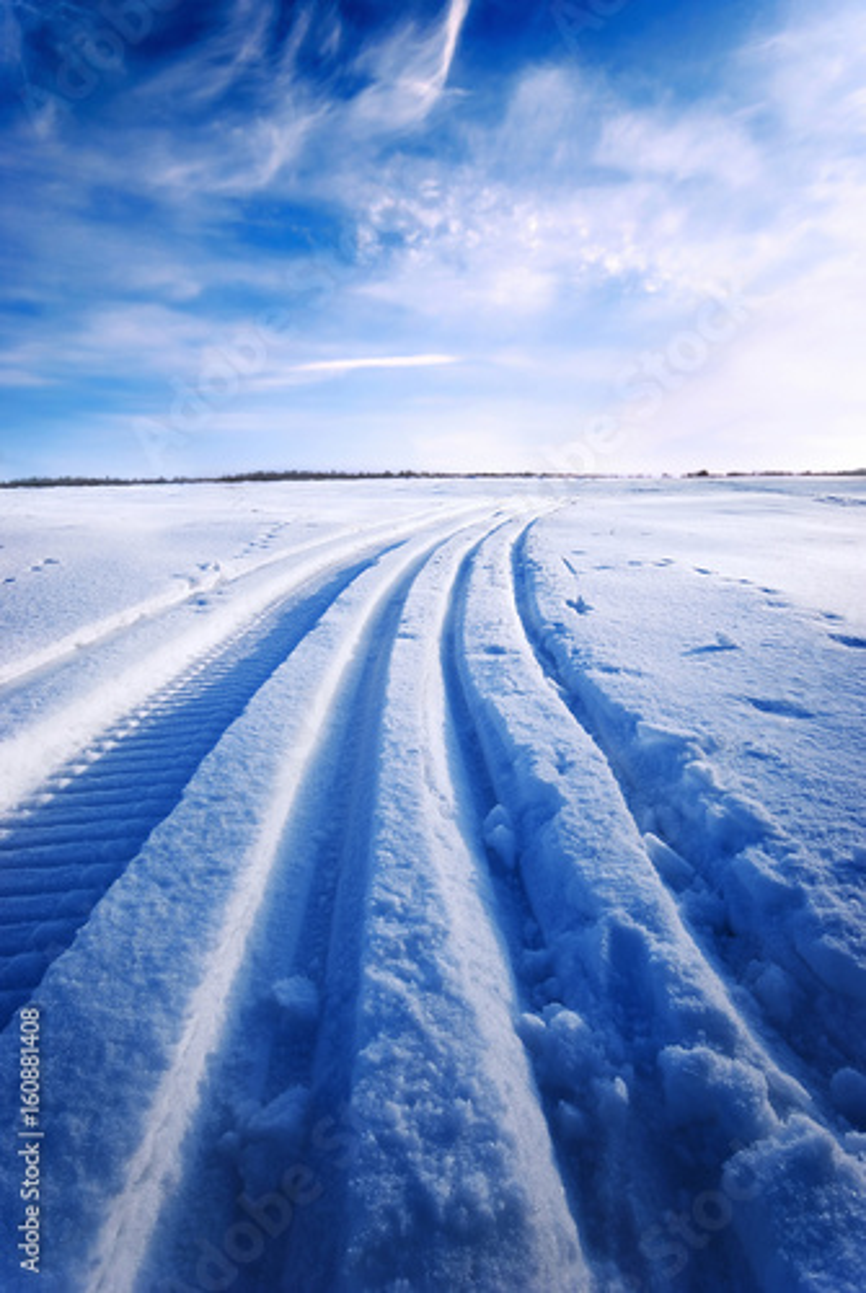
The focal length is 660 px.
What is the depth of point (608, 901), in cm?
77.3
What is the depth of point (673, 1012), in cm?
66.1
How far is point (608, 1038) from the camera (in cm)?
66.0
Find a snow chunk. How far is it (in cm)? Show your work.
Position in the image: (714, 1092)
Endpoints: (660, 1064), (776, 1123)
Apparent size = √((776 − 660)² + (1123 − 1064)²) = 130 px
True size ≈ 12.0 cm
Distance from the camera = focal length × true size ÷ apparent size = 660 × 12.0 ÷ 130 = 60.9 cm
